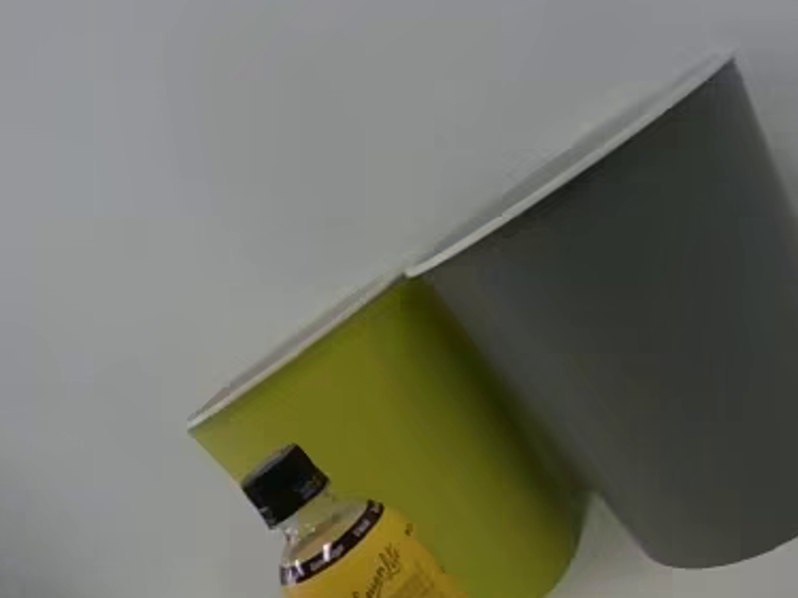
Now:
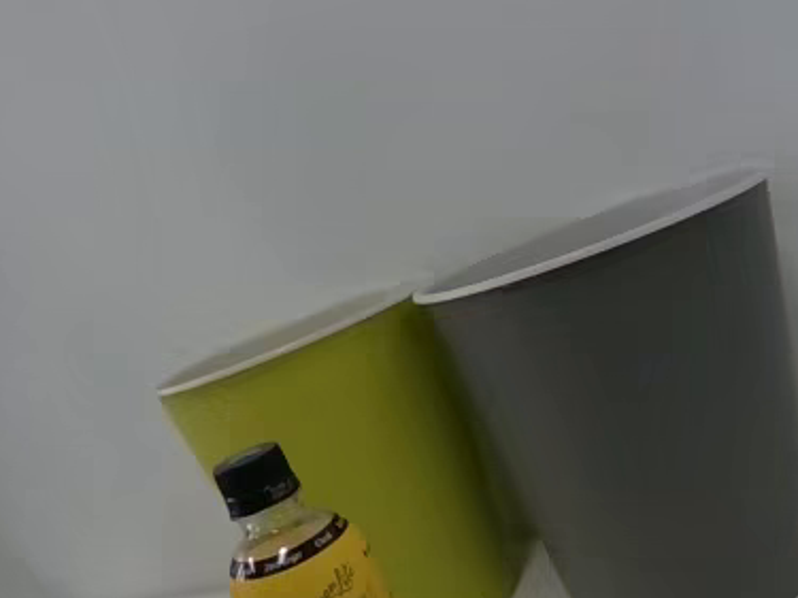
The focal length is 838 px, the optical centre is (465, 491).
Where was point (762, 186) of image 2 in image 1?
[730, 67]
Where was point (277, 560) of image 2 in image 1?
[322, 558]
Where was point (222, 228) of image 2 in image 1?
[213, 254]
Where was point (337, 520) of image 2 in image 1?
[372, 506]
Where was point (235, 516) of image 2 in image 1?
[272, 523]
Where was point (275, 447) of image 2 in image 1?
[295, 449]
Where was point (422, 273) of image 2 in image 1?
[415, 249]
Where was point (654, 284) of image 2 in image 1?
[638, 195]
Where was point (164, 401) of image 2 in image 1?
[194, 433]
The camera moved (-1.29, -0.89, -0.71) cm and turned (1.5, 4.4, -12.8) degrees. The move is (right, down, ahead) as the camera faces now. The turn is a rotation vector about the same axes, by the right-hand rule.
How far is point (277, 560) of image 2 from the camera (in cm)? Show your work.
Match in image 1: (322, 558)
Lens distortion: small
Corrected for the turn = (322, 558) rotated by (-1.5, -4.4, 12.8) degrees = (241, 540)
Parallax in x = 241 - 277 = -36 px
Pixels from centre = 241 - 465 = -224 px
Depth = (focal length * move right - pixels from centre * move ahead) / parallax = (838 * (-1.29) - (-224) * (-0.71)) / (-36) = (-1081.02 - 159.04) / (-36) = -1240.06 / (-36) = 34.4 cm
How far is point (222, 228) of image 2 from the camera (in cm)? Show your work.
Match in image 1: (213, 254)
Lens distortion: small
Corrected for the turn = (213, 254) rotated by (-1.5, -4.4, 12.8) degrees = (202, 214)
Parallax in x = 202 - 222 = -20 px
Pixels from centre = 202 - 465 = -263 px
Depth = (focal length * move right - pixels from centre * move ahead) / parallax = (838 * (-1.29) - (-263) * (-0.71)) / (-20) = (-1081.02 - 186.73) / (-20) = -1267.75 / (-20) = 63.4 cm
